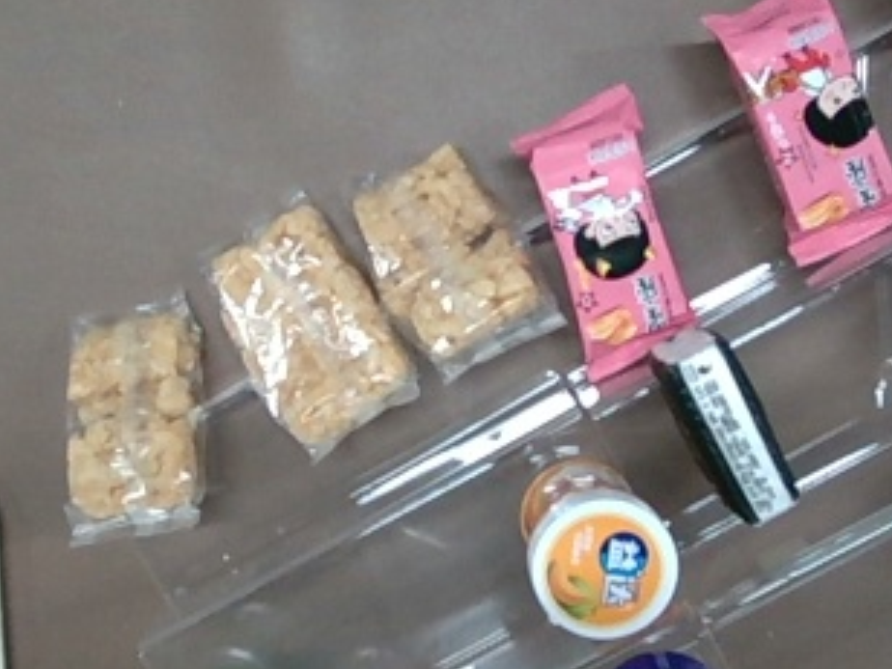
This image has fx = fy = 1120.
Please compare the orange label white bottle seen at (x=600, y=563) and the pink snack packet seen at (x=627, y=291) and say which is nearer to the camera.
The orange label white bottle.
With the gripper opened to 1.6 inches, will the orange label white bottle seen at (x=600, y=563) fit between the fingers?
No.
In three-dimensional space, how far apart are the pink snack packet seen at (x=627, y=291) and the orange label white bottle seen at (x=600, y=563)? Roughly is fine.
6 inches.
